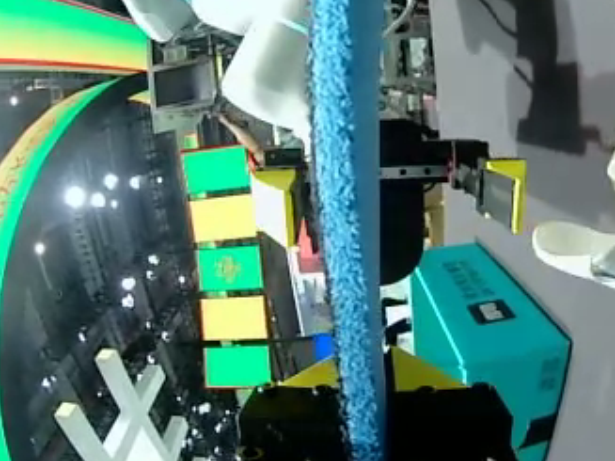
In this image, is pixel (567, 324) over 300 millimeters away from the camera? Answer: yep
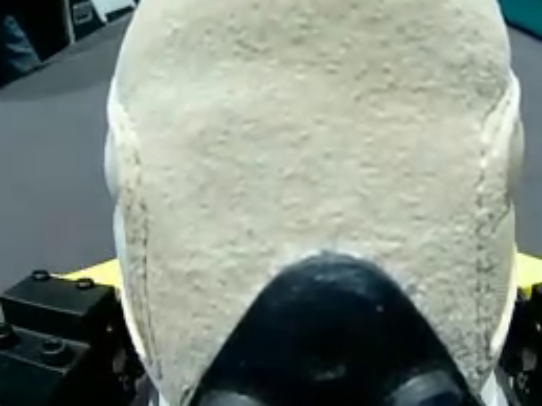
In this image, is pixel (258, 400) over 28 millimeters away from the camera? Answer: yep
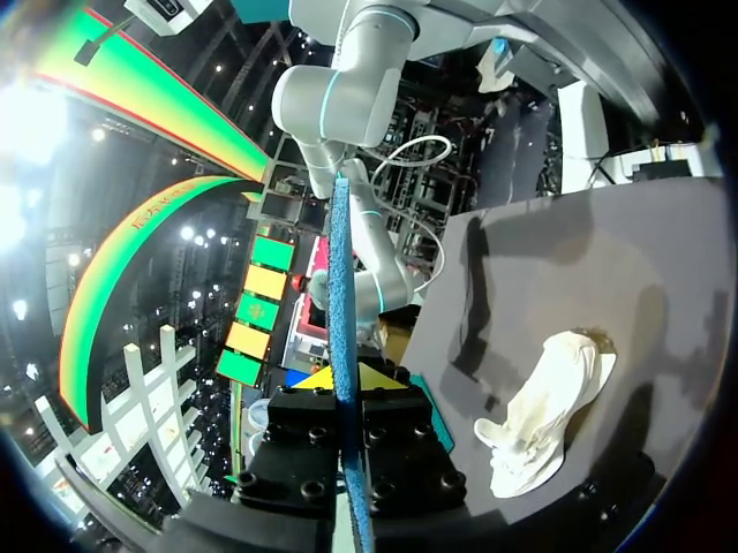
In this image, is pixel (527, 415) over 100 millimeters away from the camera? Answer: yep
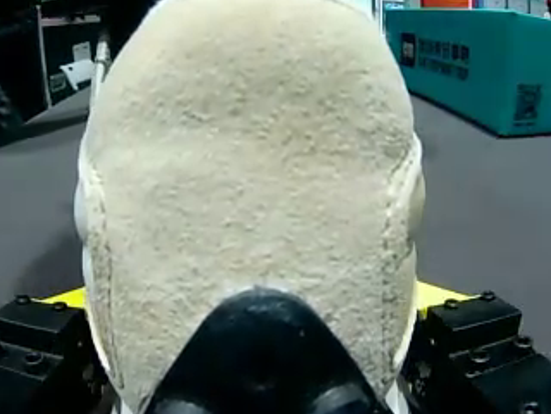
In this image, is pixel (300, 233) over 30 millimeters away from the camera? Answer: yep
